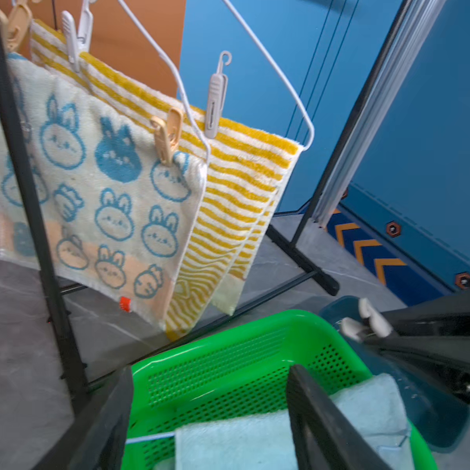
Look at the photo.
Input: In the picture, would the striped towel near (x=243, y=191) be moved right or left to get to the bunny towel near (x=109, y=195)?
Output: Left.
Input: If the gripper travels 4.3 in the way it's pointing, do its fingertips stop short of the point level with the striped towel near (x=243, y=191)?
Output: Yes.
